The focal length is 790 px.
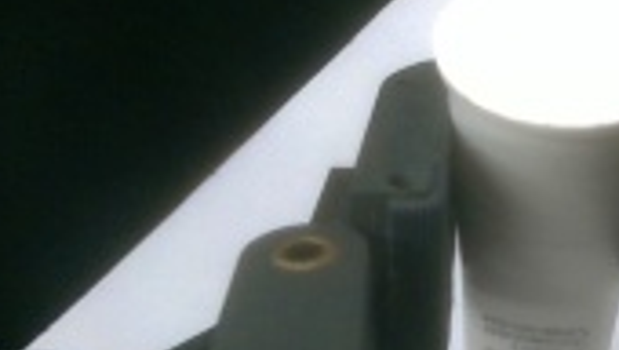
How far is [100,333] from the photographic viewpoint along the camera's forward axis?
18.20 inches

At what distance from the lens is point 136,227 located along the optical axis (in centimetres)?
121.1

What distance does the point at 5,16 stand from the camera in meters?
1.081

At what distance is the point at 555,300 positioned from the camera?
0.292 feet

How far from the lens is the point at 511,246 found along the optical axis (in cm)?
8.6

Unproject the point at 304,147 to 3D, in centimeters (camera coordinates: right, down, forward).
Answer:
(-0.2, -1.6, 47.5)

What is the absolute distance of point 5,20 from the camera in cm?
108.3

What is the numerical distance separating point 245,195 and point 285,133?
48 mm

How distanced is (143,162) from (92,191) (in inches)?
2.95

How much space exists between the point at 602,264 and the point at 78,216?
114.2cm

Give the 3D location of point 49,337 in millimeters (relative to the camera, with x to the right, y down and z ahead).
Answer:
(-137, 86, 486)

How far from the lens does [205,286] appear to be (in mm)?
436

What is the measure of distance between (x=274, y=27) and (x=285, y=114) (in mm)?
741

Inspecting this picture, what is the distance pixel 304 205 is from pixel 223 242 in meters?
0.051

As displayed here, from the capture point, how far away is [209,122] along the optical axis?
1217mm

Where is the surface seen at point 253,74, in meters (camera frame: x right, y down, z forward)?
(-0.081, -0.153, 1.230)

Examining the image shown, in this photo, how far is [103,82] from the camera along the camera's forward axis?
3.761 feet
